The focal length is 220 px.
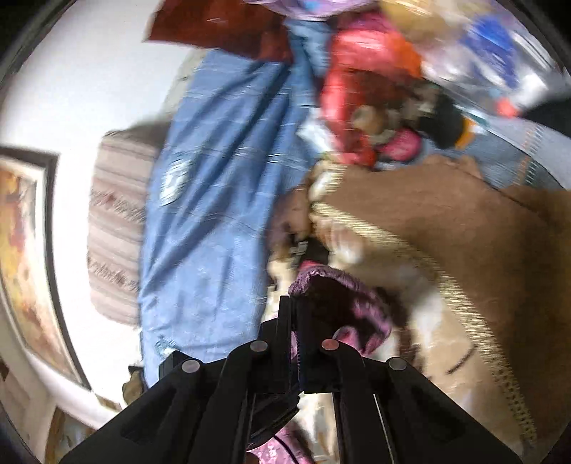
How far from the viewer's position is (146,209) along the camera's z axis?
60.4 centimetres

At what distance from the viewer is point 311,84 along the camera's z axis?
0.26 metres

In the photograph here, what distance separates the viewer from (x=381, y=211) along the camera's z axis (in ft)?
0.59

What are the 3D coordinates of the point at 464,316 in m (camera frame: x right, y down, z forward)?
(0.125, 0.052, 0.113)

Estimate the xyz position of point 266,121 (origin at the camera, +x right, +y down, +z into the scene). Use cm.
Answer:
(-4.8, -25.2, 39.7)

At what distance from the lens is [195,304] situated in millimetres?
545

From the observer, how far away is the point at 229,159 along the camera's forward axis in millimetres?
423

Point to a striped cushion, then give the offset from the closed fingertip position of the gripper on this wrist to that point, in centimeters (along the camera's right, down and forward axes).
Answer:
[114,221], offset (-62.5, -11.6, 46.0)

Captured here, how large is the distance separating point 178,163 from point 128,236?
1.208 ft

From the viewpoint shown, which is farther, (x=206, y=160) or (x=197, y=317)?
(x=197, y=317)

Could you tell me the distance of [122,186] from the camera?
1.863 feet

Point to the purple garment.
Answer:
[342, 296]

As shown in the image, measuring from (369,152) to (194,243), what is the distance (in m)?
0.42

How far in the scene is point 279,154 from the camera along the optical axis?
42.5cm

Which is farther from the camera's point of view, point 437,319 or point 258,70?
point 258,70

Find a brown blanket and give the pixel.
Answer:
(464,232)

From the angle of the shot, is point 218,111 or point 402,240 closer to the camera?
point 402,240

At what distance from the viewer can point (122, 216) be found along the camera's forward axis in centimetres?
59.3

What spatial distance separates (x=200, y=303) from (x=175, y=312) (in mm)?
112

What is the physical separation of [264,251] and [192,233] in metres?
0.17
